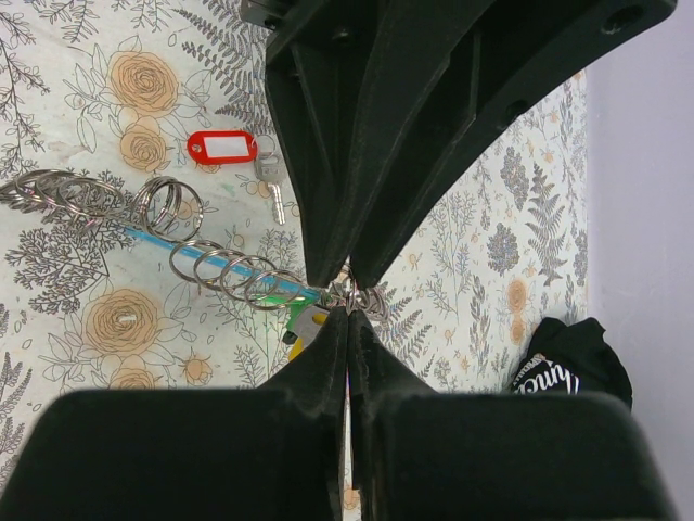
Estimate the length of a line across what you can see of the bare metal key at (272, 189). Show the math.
True size ≈ 4.7 cm
Edge pixels: (269, 156), (275, 221)
Size in the image = √((275 − 269)² + (221 − 156)²) = 65 px
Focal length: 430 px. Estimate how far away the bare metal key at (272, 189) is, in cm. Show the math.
Distance = focal length × true size / size in the image = 430 × 4.7 / 65 = 31.1 cm
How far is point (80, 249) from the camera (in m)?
0.236
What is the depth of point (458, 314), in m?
0.430
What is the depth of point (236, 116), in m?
0.292
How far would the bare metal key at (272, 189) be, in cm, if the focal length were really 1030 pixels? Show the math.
Distance = focal length × true size / size in the image = 1030 × 4.7 / 65 = 74.5 cm
